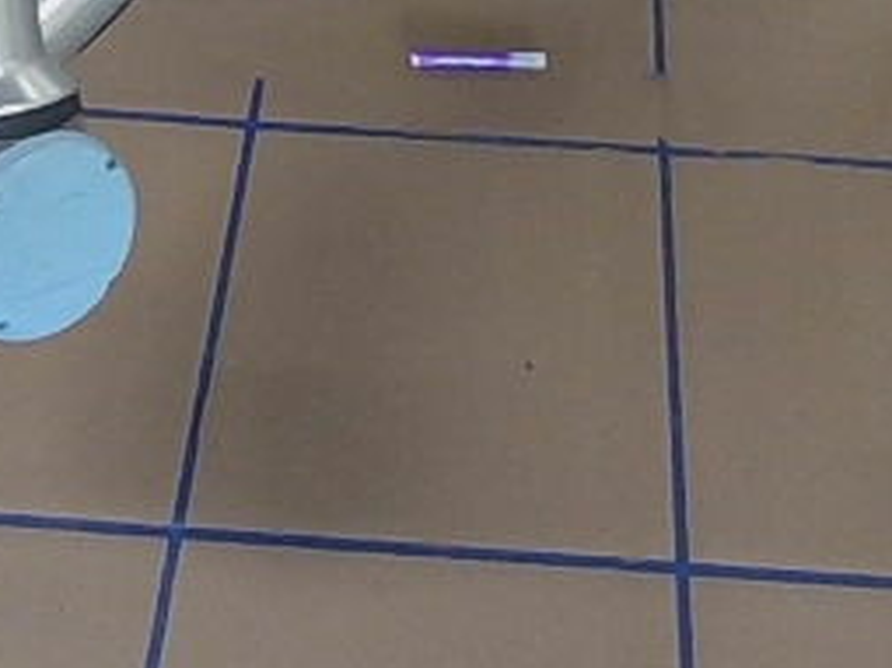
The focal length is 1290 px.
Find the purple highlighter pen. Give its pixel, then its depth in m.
(428, 57), 1.297 m
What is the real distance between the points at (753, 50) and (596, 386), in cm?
41.8
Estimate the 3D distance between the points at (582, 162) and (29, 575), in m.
0.604
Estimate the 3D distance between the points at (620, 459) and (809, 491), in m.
0.153
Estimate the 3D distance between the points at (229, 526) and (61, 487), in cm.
14.3
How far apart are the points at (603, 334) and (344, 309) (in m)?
0.228
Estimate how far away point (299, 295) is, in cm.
115.0
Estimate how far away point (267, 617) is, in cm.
98.6
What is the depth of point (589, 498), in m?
1.039
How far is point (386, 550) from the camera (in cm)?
101.5
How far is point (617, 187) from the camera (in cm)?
121.9
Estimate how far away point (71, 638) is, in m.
0.978
